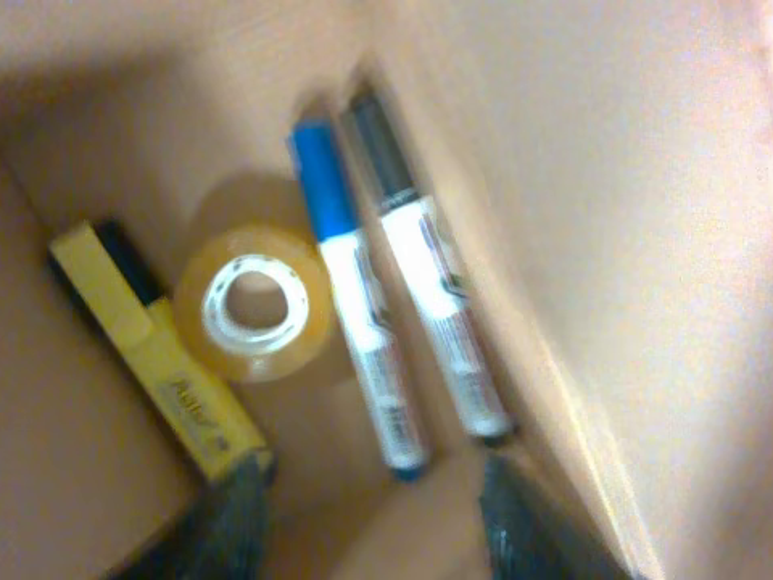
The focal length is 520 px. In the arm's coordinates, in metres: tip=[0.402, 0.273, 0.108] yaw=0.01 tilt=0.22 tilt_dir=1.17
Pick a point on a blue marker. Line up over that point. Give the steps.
Blue marker: pixel (348, 314)
Where the gripper would land: (354, 324)
Gap right in the image ≈ -0.003 m
Gap up in the image ≈ 0.003 m
Image right, in the arm's axes = (cos(yaw), sin(yaw)) = (cos(0.01), sin(0.01)) = (1.000, 0.010)
Image up, in the arm's axes = (-sin(yaw), cos(yaw)) = (-0.010, 1.000)
Move = gap right · image right + gap up · image up = -0.003 · (1.000, 0.010) + 0.003 · (-0.010, 1.000) = (-0.003, 0.003) m
Target = tip + move = (0.402, 0.273) + (-0.003, 0.003) = (0.399, 0.276) m
Distance to move = √((-0.003)² + 0.003²) = 0.004 m
Lined up before the move (within 0.02 m)? 0.004 < 0.02, so yes
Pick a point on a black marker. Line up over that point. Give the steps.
Black marker: pixel (421, 282)
Where the gripper would land: (354, 324)
Gap right in the image ≈ 0.025 m
Gap up in the image ≈ 0.013 m
Image right, in the arm's axes = (cos(yaw), sin(yaw)) = (cos(0.01), sin(0.01)) = (1.000, 0.010)
Image up, in the arm's axes = (-sin(yaw), cos(yaw)) = (-0.010, 1.000)
Move = gap right · image right + gap up · image up = 0.025 · (1.000, 0.010) + 0.013 · (-0.010, 1.000) = (0.025, 0.013) m
Target = tip + move = (0.402, 0.273) + (0.025, 0.013) = (0.427, 0.286) m
Distance to move = √(0.025² + 0.013²) = 0.028 m
Lined up before the move (within 0.02 m)? 0.028 ≥ 0.02, so no
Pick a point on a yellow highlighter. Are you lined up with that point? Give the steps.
Yellow highlighter: pixel (157, 363)
Where the gripper would land: (354, 324)
Gap right in the image ≈ -0.072 m
Gap up in the image ≈ -0.013 m
Image right, in the arm's axes = (cos(yaw), sin(yaw)) = (cos(0.01), sin(0.01)) = (1.000, 0.010)
Image up, in the arm's axes = (-sin(yaw), cos(yaw)) = (-0.010, 1.000)
Move = gap right · image right + gap up · image up = -0.072 · (1.000, 0.010) + (-0.013) · (-0.010, 1.000) = (-0.072, -0.014) m
Target = tip + move = (0.402, 0.273) + (-0.072, -0.014) = (0.330, 0.259) m
Distance to move = √((-0.072)² + (-0.014)²) = 0.073 m
Lined up (within 0.02 m)? 0.073 ≥ 0.02, so no
